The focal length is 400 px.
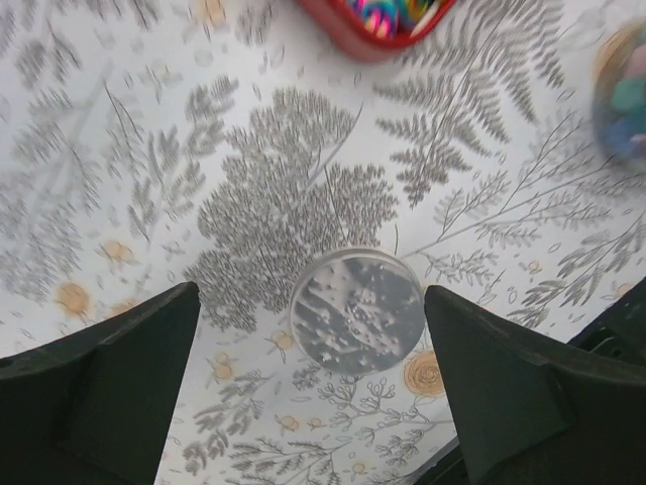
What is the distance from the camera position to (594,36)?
20.7 cm

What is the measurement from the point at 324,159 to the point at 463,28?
99mm

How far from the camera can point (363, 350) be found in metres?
0.259

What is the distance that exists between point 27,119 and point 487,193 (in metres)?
0.262

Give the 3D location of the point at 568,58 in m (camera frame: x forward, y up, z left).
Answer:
(0.210, 0.101, -0.136)

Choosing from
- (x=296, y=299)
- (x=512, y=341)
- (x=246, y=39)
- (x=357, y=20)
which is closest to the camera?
(x=512, y=341)

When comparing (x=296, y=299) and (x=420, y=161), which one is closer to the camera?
(x=420, y=161)

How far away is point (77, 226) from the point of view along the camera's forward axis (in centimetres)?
23.3

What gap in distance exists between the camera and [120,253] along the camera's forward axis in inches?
9.41

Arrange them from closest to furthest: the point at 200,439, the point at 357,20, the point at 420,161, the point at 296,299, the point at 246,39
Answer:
the point at 357,20
the point at 246,39
the point at 420,161
the point at 296,299
the point at 200,439

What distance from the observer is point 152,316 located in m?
0.109

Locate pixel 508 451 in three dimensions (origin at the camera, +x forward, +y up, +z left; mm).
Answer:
(87, -46, -43)

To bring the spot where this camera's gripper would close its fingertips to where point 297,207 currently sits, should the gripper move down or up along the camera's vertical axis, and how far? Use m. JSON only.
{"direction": "up", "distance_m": 0.041}

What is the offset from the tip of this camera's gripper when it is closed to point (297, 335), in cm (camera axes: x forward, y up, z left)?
(10.6, -4.0, 1.0)

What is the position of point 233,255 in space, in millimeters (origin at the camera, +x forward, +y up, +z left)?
(241, -5, 49)

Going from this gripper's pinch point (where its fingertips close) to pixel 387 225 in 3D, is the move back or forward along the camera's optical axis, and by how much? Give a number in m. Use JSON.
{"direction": "forward", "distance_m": 0.089}

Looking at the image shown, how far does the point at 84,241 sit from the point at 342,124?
168 millimetres

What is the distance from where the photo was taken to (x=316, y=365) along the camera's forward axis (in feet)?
0.880

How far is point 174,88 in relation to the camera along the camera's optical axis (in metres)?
0.210

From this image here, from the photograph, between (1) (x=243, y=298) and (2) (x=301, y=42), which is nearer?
(2) (x=301, y=42)

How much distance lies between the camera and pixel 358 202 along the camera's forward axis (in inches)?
9.16

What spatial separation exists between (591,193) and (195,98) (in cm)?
23.6

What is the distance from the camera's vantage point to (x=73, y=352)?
8.2 centimetres

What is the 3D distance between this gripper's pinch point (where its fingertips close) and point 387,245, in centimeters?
10.5

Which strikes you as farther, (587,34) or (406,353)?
(406,353)

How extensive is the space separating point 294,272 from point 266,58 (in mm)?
122

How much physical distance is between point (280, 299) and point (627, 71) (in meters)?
0.230
